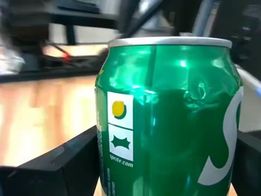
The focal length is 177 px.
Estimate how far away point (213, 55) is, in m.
0.07
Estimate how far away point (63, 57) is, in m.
0.45
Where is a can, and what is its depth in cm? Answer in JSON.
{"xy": [168, 115], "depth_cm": 6.0}
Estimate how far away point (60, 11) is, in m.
0.64
